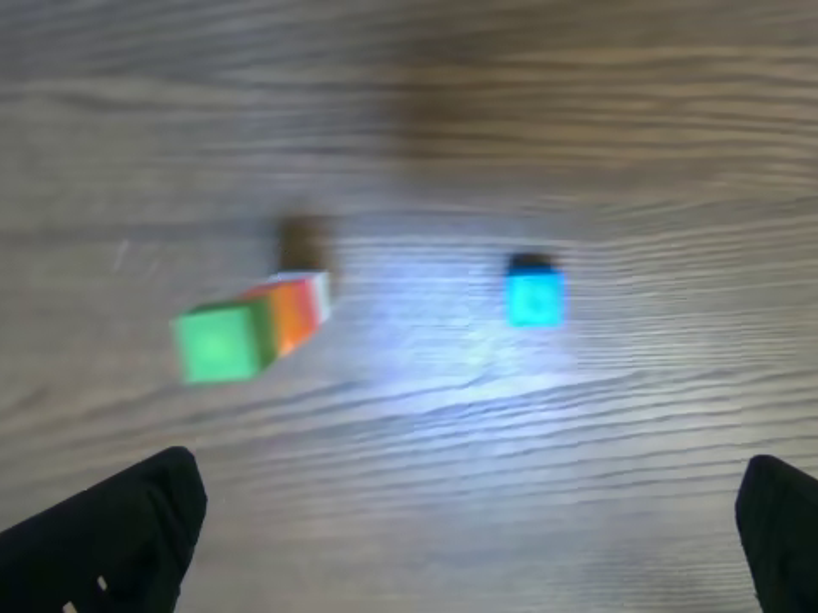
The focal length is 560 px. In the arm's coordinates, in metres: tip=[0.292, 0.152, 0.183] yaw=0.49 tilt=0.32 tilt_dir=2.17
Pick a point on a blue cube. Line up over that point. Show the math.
Blue cube: at (532, 293)
Going straight down, the gripper lands at: (485, 302)
Error right in the image: about 0.023 m
Error up in the image: about 0.009 m
Image right, in the arm's axes = (cos(yaw), sin(yaw)) = (cos(0.49), sin(0.49)) = (0.882, 0.471)
Image up, in the arm's axes = (-sin(yaw), cos(yaw)) = (-0.471, 0.882)
Move = error right * image right + error up * image up = 0.023 * (0.882, 0.471) + 0.009 * (-0.471, 0.882) = (0.016, 0.019) m
Target = tip + move = (0.292, 0.152) + (0.016, 0.019) = (0.308, 0.171) m
Length of the move = sqrt(0.016^2 + 0.019^2) = 0.025 m
Lined up before the move (within 0.02 m)? 0.025 >= 0.02, so no
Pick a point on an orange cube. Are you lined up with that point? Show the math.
Orange cube: at (288, 314)
Going straight down, the gripper lands at: (485, 302)
Error right in the image: about -0.082 m
Error up in the image: about 0.003 m
Image right, in the arm's axes = (cos(yaw), sin(yaw)) = (cos(0.49), sin(0.49)) = (0.882, 0.471)
Image up, in the arm's axes = (-sin(yaw), cos(yaw)) = (-0.471, 0.882)
Move = error right * image right + error up * image up = -0.082 * (0.882, 0.471) + 0.003 * (-0.471, 0.882) = (-0.074, -0.036) m
Target = tip + move = (0.292, 0.152) + (-0.074, -0.036) = (0.218, 0.116) m
Length of the move = sqrt((-0.074)^2 + (-0.036)^2) = 0.082 m
Lined up (within 0.02 m)? 0.082 >= 0.02, so no
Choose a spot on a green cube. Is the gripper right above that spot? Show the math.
Green cube: at (217, 341)
Going straight down, the gripper lands at: (485, 302)
Error right in the image: about -0.094 m
Error up in the image: about 0.000 m
Image right, in the arm's axes = (cos(yaw), sin(yaw)) = (cos(0.49), sin(0.49)) = (0.882, 0.471)
Image up, in the arm's axes = (-sin(yaw), cos(yaw)) = (-0.471, 0.882)
Move = error right * image right + error up * image up = -0.094 * (0.882, 0.471) + 0.000 * (-0.471, 0.882) = (-0.083, -0.044) m
Target = tip + move = (0.292, 0.152) + (-0.083, -0.044) = (0.209, 0.108) m
Length of the move = sqrt((-0.083)^2 + (-0.044)^2) = 0.094 m
Lined up (within 0.02 m)? 0.094 >= 0.02, so no
